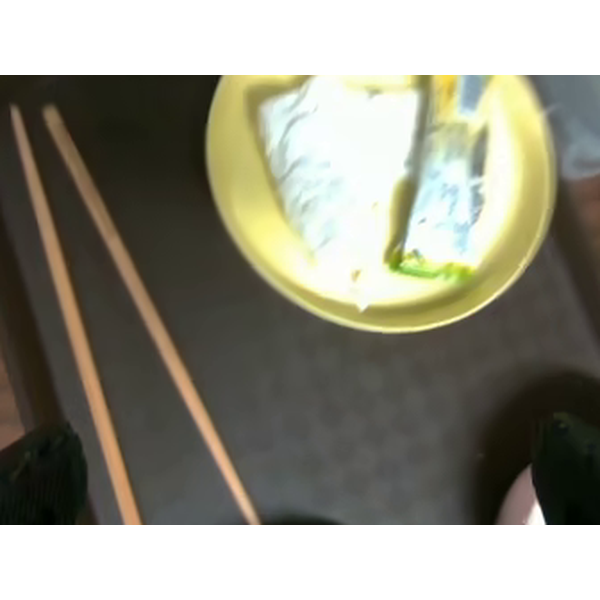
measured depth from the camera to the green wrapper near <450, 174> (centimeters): 29.0
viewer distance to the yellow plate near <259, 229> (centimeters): 28.3
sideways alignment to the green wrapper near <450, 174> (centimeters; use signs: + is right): +7.5
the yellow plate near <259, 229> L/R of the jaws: left
